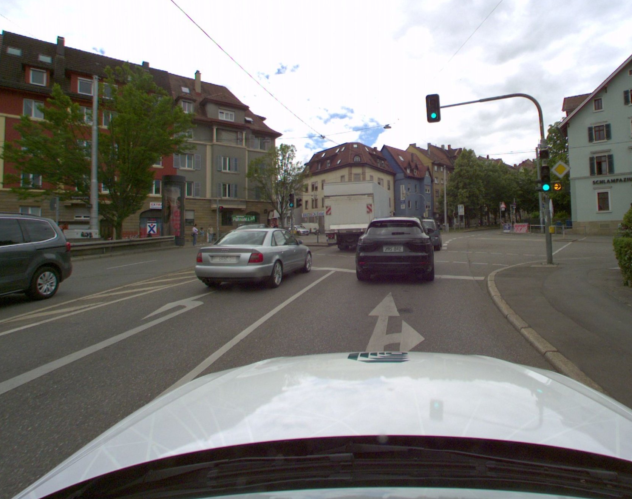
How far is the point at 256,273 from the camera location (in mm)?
7916

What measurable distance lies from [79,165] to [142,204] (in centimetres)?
361

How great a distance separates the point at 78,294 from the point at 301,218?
6768cm

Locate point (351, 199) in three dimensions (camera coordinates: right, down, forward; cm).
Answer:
(181, -241, 1769)

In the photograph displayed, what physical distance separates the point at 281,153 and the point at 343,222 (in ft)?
83.5

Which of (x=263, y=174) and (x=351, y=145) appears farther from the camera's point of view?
(x=351, y=145)

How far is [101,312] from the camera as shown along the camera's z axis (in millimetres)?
6769

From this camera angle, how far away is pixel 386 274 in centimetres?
882

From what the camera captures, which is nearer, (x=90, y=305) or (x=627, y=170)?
(x=90, y=305)

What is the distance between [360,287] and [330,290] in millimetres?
870

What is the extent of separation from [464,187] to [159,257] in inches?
1839

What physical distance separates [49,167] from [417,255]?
65.3ft

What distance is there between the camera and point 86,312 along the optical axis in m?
6.79

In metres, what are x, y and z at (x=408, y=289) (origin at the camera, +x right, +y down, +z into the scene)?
(2.04, 0.84, 7.81)

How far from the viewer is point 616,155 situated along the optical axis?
29911mm

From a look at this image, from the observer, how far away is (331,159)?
211 feet

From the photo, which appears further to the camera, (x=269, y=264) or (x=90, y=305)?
(x=269, y=264)

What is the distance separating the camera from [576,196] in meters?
32.6

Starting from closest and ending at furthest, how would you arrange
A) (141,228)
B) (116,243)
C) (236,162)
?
(116,243), (141,228), (236,162)

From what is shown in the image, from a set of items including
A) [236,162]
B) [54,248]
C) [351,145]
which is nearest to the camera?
[54,248]

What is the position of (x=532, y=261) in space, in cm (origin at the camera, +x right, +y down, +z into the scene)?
(748, 42, 1172)

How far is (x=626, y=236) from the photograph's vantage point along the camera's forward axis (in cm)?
660

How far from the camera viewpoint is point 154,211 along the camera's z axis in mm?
43101
